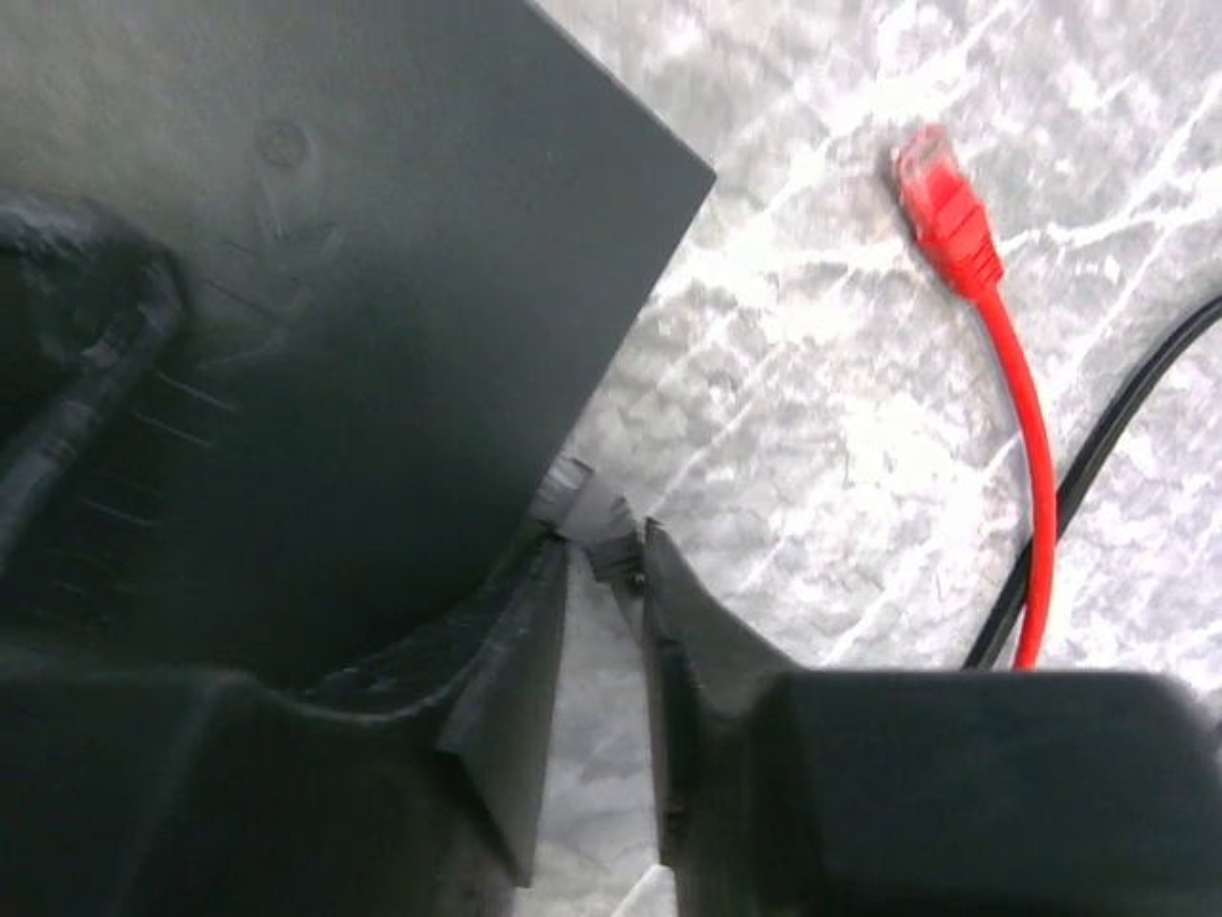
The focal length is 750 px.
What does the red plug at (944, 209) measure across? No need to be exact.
15 mm.
